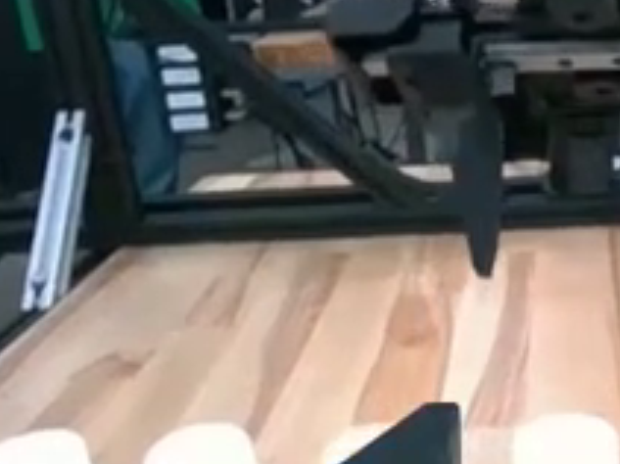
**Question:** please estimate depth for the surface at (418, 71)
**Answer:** 33.2 centimeters

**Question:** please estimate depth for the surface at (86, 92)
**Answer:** 76.1 centimeters

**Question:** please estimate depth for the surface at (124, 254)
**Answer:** 78.9 centimeters

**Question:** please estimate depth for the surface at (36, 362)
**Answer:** 62.1 centimeters

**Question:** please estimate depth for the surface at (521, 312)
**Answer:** 57.9 centimeters

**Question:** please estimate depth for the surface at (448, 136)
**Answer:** 33.0 centimeters

